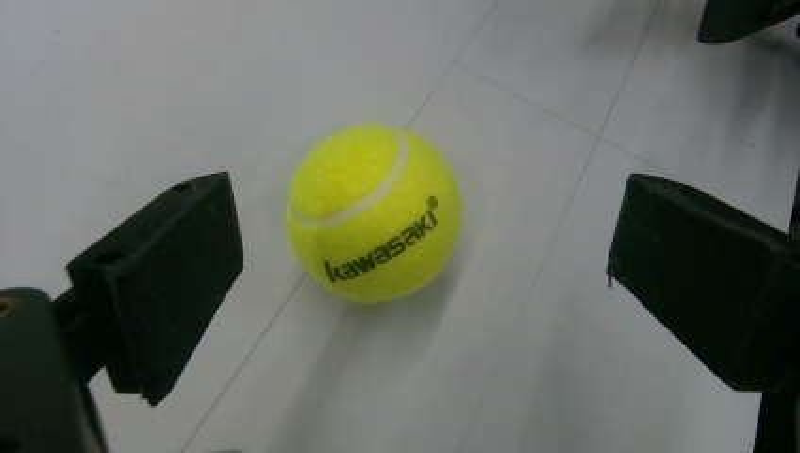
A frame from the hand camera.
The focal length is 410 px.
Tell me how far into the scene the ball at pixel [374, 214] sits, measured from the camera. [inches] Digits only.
5.1

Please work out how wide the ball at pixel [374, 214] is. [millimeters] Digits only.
61

